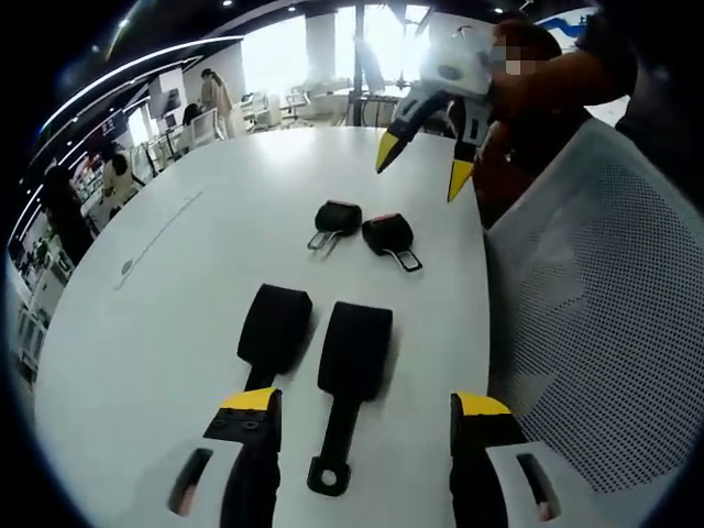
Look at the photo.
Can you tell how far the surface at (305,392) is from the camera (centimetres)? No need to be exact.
The depth is 17 centimetres.

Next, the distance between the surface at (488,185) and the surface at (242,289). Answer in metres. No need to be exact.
About 0.81 metres.

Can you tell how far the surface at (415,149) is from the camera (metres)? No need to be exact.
It's about 0.48 metres away.

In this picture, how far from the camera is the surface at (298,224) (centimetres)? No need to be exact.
29 centimetres from the camera.

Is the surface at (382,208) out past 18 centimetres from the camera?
yes

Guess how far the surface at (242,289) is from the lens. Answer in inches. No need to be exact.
Maybe 9 inches.

